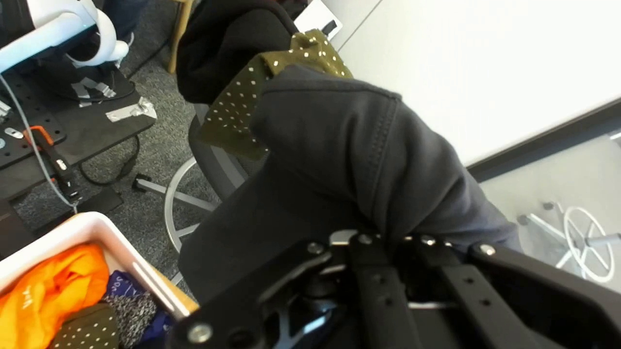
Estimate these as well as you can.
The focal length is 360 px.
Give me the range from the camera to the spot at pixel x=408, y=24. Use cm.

Maybe 167.5 centimeters.

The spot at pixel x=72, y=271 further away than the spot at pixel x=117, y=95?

No

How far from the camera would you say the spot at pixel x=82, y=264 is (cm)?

About 56.0 centimeters from the camera.

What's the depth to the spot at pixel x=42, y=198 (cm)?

Estimated at 120.2 centimeters.

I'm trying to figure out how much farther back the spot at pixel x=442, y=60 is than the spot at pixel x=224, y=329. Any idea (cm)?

That's about 156.4 centimeters.

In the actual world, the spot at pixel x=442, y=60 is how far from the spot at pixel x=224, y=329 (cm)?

Roughly 177.9 centimeters.

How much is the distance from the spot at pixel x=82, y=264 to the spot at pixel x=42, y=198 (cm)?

The distance is about 84.6 centimeters.

